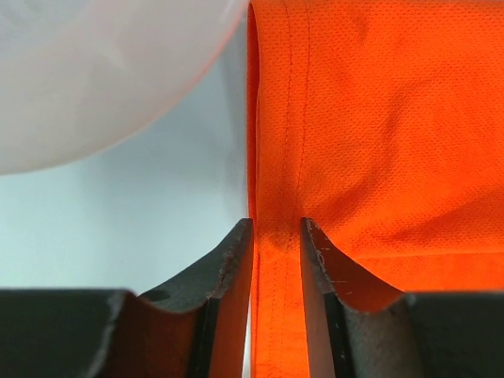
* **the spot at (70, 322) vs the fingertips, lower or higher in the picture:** lower
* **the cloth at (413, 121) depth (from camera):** 15.1 cm
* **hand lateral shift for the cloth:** 5.9 cm right
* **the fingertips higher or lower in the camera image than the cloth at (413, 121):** lower
